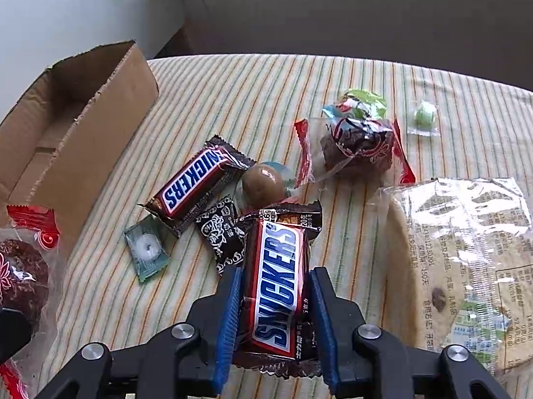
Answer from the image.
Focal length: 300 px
Suppose a toy car drives from the box located at <47, 171> straight to the photo's left side. Does it have to cross the middle of the photo?
no

Would the box located at <47, 171> have to move leftward in the picture to reach its centre?
no

